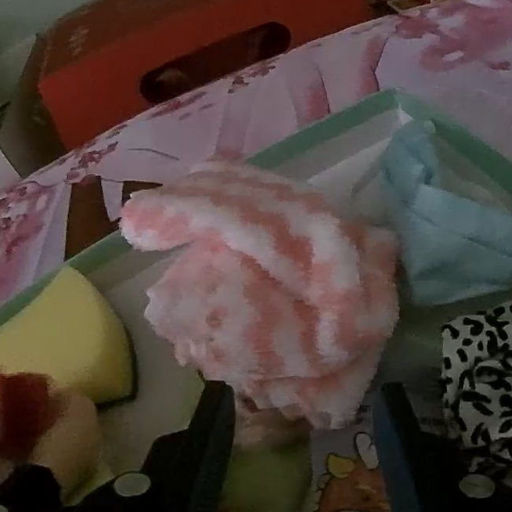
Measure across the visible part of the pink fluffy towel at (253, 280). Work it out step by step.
Physical size: about 7.2 cm
Endpoints: (206, 376), (302, 185)
Apparent size = sqrt((302 - 206)^2 + (376 - 185)^2) = 214 px
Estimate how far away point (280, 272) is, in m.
0.146
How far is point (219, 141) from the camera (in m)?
0.301
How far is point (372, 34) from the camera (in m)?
0.344
